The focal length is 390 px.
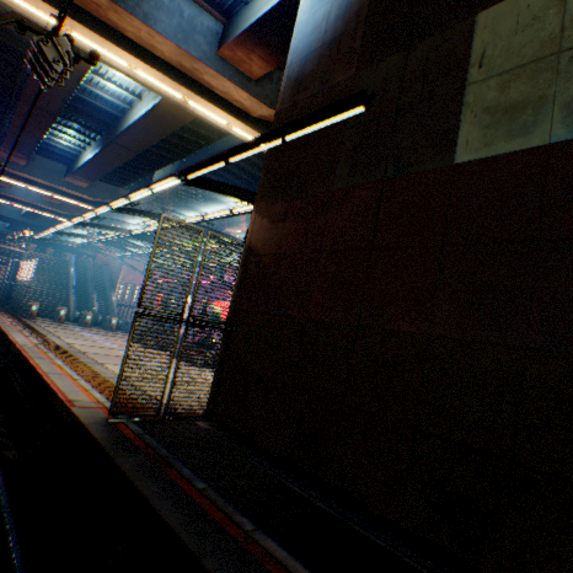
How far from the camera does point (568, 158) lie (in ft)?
17.3

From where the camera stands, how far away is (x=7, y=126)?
32.4m

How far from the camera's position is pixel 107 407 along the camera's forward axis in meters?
10.1

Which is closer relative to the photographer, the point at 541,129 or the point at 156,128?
the point at 541,129

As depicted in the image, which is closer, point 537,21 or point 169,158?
point 537,21

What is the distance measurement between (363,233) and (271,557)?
5.67m

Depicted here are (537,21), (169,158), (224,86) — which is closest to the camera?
(537,21)

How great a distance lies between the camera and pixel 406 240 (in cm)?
709

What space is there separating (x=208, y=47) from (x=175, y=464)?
16577 millimetres

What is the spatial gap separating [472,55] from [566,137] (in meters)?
2.65

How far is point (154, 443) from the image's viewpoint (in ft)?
26.2

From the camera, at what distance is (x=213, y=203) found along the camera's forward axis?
40187 mm

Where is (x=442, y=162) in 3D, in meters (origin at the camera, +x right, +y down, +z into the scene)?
(2.81, -2.23, 6.88)

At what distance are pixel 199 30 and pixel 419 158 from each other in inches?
547

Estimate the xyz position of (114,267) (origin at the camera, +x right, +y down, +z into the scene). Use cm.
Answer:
(-2020, -234, 4811)

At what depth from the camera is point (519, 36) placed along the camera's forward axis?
20.6 ft

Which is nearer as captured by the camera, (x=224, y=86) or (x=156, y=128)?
(x=224, y=86)

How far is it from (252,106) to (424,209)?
1477cm

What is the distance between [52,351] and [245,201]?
11.2m

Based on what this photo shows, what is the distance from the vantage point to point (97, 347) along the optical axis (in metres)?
22.0

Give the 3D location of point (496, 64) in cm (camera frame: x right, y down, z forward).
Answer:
(361, -382, 650)

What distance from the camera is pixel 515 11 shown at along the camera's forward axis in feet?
21.1

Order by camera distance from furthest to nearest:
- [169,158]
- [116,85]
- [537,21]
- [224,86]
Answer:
[169,158]
[116,85]
[224,86]
[537,21]
